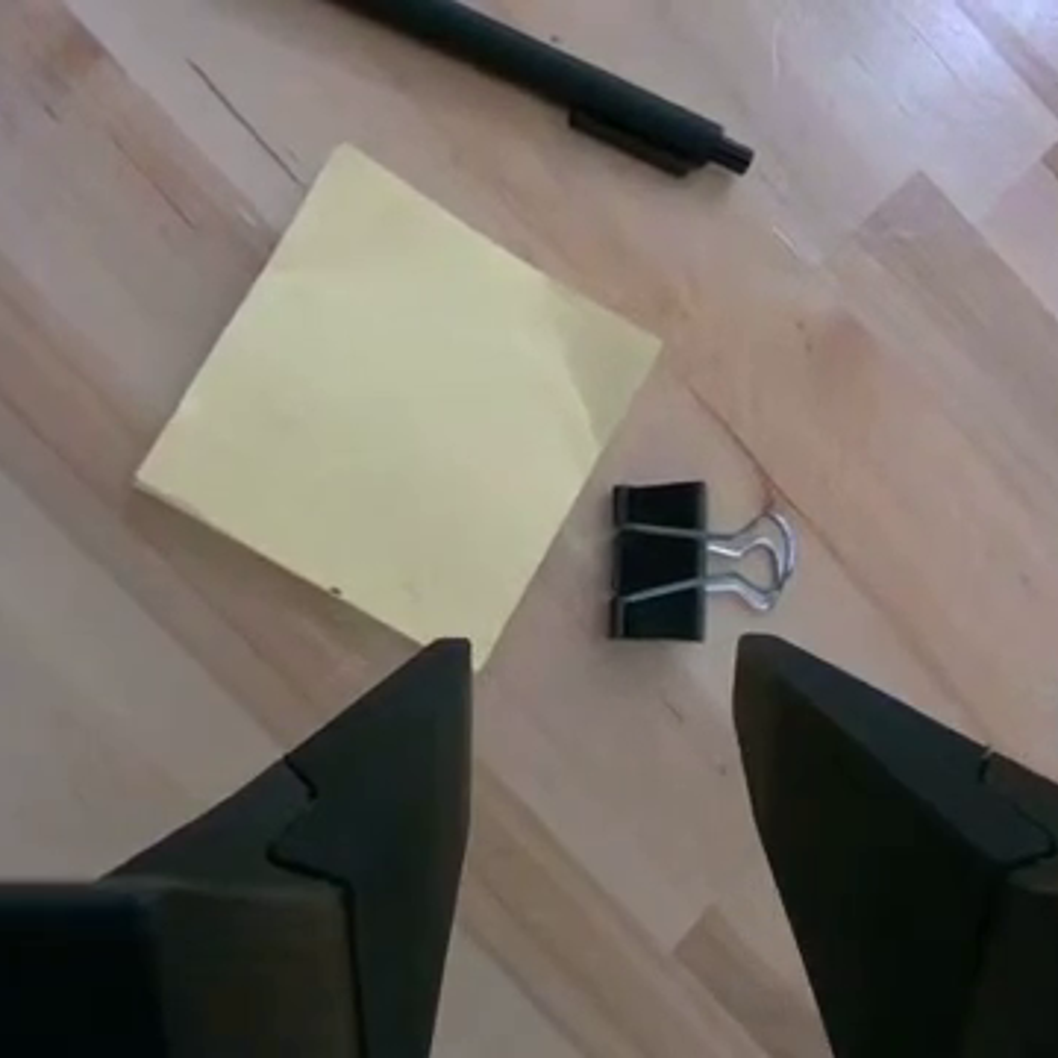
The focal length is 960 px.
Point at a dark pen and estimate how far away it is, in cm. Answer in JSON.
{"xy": [627, 116], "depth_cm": 21.4}
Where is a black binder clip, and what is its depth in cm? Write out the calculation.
Position in the image: (665, 542)
Edges: (702, 483), (702, 636)
Span in the image = 636 - 483 = 153 px
Real span ~ 3.1 cm
Distance = focal length * real span / span in the image = 960 * 3.1 / 153 = 19.5 cm
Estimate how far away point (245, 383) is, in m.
0.183
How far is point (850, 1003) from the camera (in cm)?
8.0
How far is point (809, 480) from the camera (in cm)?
21.8
